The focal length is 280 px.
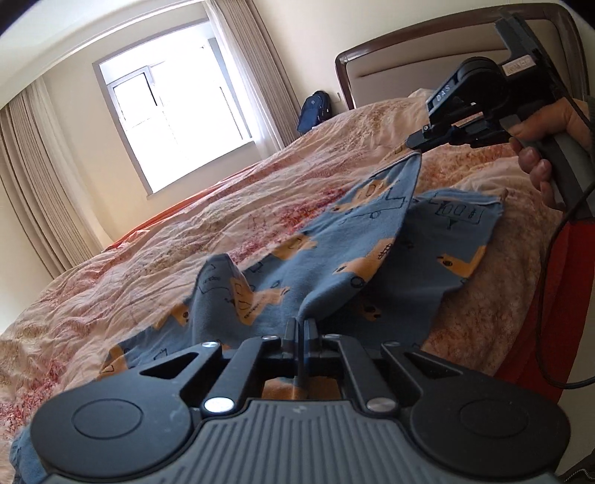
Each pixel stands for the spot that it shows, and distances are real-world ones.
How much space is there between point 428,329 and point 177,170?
10.897ft

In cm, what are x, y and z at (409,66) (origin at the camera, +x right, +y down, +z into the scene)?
(66.9, -117.7, 129.2)

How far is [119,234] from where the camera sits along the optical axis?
2.352 m

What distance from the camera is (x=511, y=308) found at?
18.6cm

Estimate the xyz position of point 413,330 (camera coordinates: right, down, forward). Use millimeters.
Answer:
(81, 51, 181)

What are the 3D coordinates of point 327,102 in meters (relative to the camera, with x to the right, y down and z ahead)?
(0.256, -1.495, 2.348)

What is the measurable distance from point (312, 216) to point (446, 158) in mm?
235

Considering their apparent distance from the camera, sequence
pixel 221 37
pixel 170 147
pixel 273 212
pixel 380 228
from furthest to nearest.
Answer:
pixel 170 147 > pixel 221 37 > pixel 273 212 > pixel 380 228

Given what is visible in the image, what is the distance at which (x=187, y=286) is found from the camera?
1.105 ft

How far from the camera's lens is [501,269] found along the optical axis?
19.9 cm

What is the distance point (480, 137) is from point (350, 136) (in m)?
0.463

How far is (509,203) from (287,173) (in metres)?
0.481

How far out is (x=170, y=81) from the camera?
2705mm

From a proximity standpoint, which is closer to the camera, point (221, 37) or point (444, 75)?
point (444, 75)

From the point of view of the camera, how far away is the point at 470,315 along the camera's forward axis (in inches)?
7.27

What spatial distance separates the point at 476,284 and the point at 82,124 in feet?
10.303

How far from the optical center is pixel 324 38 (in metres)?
1.842

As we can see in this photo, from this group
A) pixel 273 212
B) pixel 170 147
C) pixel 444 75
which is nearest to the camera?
pixel 273 212

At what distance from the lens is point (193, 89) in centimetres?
287.7

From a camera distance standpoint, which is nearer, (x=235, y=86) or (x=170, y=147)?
(x=235, y=86)

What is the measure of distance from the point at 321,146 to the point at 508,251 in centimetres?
58.3

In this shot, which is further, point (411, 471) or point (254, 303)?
point (254, 303)

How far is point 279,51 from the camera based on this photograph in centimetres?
243.8
